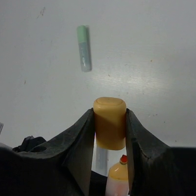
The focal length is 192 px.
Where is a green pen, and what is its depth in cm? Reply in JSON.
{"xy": [84, 48], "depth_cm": 48.3}
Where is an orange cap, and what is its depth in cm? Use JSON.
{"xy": [110, 122], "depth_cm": 13.4}
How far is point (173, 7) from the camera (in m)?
0.418
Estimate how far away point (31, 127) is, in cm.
54.9
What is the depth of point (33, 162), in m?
0.044
